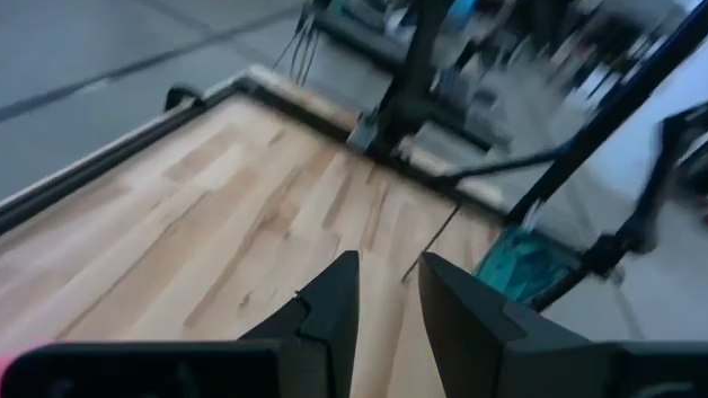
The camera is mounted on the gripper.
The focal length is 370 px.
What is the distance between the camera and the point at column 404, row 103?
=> around 77.3 cm
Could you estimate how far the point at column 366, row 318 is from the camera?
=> around 49.4 cm
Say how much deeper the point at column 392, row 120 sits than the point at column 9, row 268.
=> around 43.2 cm
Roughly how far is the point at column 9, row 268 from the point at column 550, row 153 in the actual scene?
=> around 92.1 cm
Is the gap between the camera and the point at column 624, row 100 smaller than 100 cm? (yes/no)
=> yes
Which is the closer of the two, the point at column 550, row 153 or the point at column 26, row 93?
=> the point at column 550, row 153
